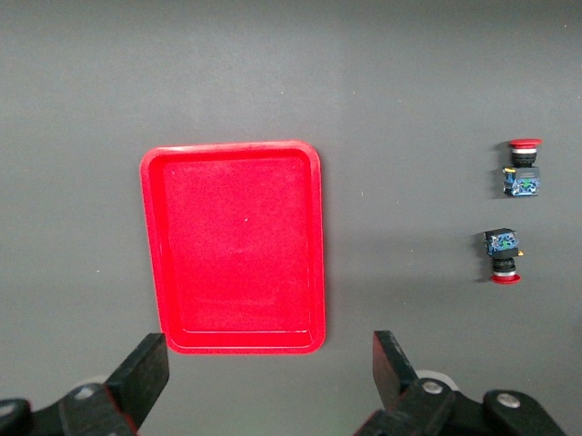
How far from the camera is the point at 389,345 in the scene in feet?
0.433

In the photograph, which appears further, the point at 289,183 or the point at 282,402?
the point at 282,402

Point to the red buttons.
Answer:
(521, 170)

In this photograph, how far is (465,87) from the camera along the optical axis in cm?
49.1

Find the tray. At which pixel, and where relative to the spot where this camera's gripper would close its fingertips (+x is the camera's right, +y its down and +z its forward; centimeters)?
(155, 255), offset (-20.5, -0.9, 38.5)

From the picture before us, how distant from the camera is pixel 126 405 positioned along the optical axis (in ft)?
0.380

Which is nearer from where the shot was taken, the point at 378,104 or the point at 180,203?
the point at 378,104

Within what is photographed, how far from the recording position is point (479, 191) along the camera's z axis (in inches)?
20.40

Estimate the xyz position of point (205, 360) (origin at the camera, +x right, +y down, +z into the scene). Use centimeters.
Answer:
(-15.3, 23.9, 60.6)

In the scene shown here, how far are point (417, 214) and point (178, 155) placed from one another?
368 mm

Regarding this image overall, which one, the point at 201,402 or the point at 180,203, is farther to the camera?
the point at 201,402

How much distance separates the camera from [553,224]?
52.0 centimetres

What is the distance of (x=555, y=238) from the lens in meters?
0.524

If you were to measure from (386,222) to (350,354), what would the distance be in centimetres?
23.0

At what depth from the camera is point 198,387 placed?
618 millimetres

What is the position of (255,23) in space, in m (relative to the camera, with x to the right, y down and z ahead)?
(-0.055, -0.280, 0.493)

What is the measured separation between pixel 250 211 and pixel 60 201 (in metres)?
0.312

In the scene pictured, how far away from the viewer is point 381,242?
1.784 ft

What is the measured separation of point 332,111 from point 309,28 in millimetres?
117
